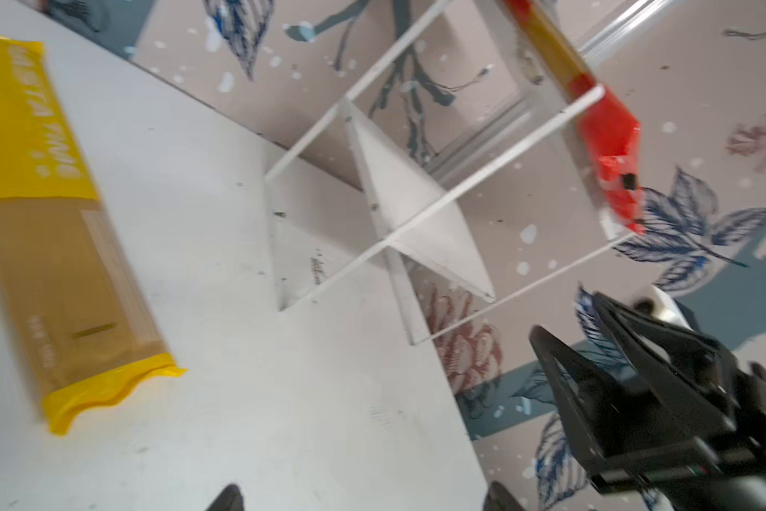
end effector to the yellow pack at (x=91, y=342) axial	6 inches
fingertip-to-yellow pack at (x=91, y=342) lateral offset	left 7 inches
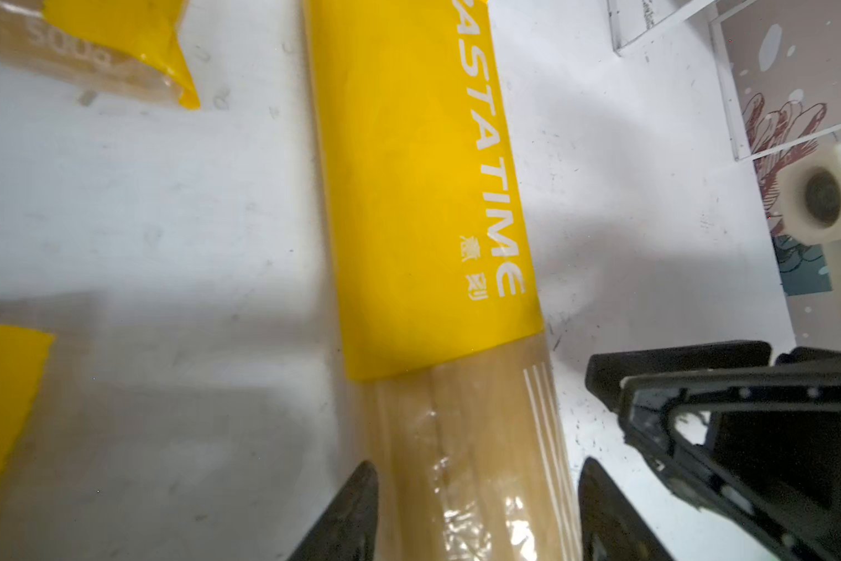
end effector to the yellow pack at (x=429, y=236) axial	2 inches
